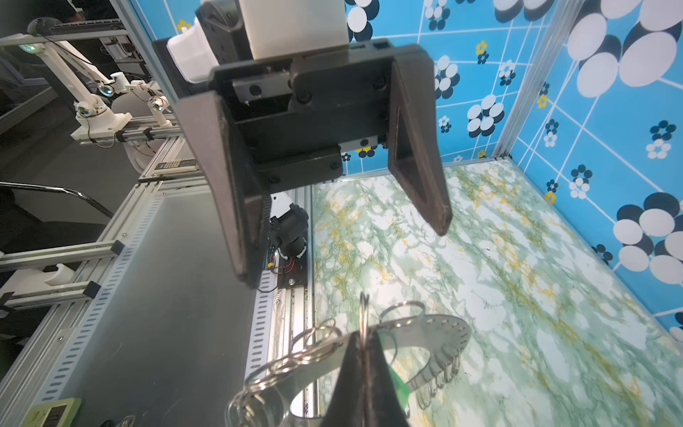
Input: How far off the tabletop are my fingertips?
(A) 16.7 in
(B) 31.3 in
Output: A
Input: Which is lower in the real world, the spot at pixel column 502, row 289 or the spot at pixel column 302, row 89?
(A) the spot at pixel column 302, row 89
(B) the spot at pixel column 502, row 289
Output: B
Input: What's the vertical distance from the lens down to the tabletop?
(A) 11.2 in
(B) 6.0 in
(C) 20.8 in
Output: C
